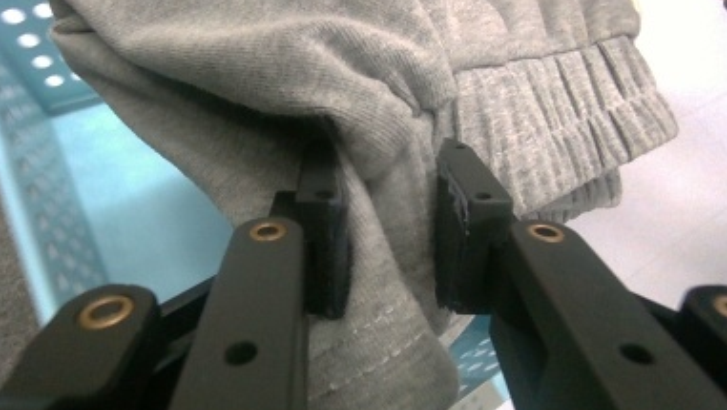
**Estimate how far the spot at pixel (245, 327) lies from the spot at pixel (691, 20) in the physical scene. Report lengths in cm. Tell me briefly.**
Estimated: 64.9 cm.

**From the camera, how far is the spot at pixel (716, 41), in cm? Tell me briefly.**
Maybe 49.3 cm.

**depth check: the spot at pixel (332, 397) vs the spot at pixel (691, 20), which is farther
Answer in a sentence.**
The spot at pixel (691, 20) is the farther one.

